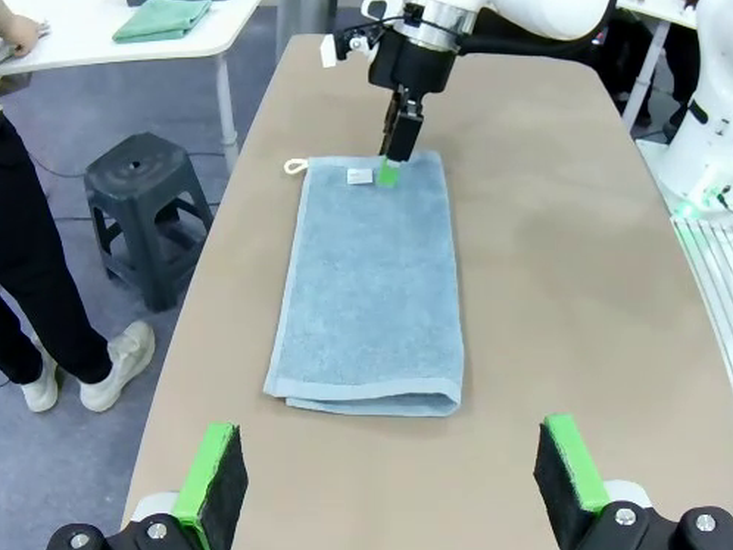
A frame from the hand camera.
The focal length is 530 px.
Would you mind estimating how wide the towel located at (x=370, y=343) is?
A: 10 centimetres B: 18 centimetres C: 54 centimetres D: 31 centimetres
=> B
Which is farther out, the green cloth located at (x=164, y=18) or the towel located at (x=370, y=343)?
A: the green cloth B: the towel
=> A
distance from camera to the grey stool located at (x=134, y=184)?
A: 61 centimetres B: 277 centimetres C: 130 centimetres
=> C
